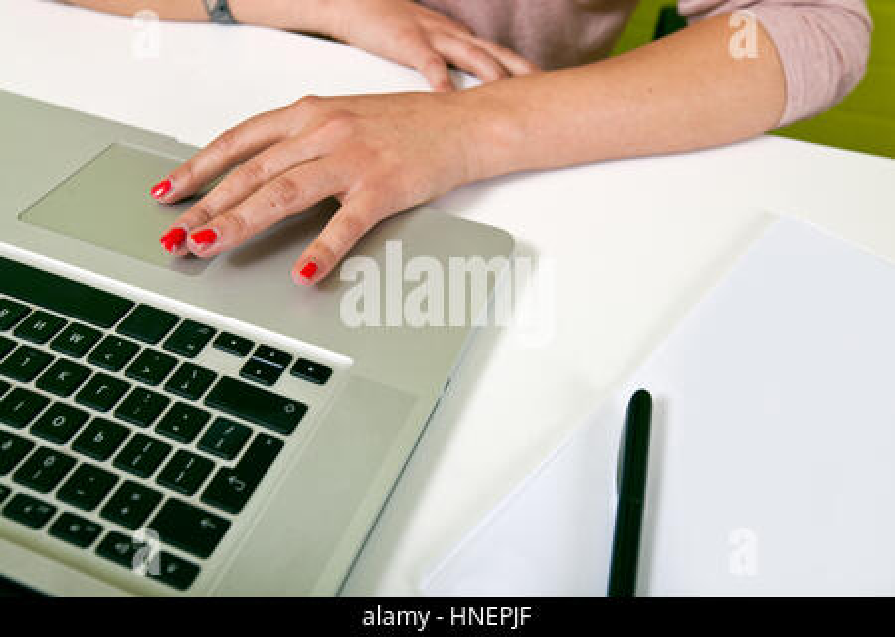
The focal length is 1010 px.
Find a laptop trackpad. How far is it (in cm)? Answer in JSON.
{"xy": [116, 208], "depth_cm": 49.7}
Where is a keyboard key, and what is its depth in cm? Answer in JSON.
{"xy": [257, 405], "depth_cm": 41.7}
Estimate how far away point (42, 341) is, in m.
0.430
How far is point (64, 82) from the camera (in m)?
0.584
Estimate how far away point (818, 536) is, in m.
0.402
